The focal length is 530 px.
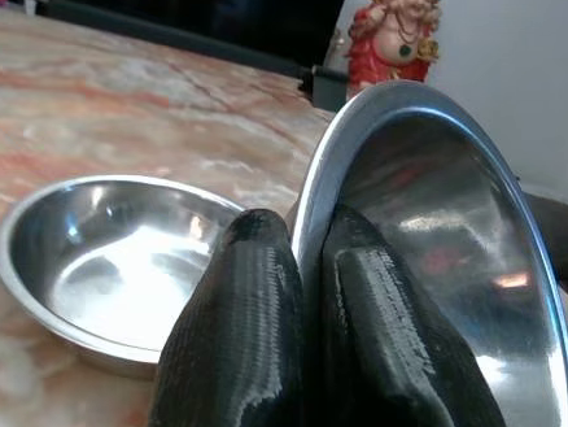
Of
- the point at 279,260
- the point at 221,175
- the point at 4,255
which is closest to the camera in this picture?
the point at 279,260

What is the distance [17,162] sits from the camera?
0.43m

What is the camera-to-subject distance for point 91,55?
779 mm

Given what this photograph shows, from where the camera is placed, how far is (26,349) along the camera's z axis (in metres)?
0.27

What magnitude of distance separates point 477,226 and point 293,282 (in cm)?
12.3

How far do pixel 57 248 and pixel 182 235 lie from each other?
0.263 ft

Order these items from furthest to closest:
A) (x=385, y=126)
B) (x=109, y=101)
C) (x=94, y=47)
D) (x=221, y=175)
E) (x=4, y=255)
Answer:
(x=94, y=47) → (x=109, y=101) → (x=221, y=175) → (x=4, y=255) → (x=385, y=126)

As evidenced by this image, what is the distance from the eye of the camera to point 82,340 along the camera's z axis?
235 millimetres

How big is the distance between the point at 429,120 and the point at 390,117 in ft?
0.08

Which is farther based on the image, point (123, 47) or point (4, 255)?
point (123, 47)

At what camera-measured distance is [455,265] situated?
0.18 m

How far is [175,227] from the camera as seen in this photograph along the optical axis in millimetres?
355

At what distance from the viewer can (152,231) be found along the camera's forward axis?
1.146 ft

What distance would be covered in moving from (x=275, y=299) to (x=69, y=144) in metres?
0.48

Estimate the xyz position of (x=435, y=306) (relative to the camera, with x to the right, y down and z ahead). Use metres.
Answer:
(0.019, 0.012, 0.069)

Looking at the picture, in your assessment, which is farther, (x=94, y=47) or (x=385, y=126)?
(x=94, y=47)

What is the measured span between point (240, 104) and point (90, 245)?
0.50 meters

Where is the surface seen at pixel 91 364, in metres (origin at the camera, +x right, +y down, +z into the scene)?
(-0.099, 0.077, 0.268)

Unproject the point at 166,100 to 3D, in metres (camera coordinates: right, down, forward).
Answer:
(-0.157, -0.152, 0.690)

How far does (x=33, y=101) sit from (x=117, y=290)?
341 mm

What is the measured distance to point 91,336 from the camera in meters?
0.24

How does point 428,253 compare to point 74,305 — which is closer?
point 428,253

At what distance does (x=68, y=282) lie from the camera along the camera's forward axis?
0.30 meters
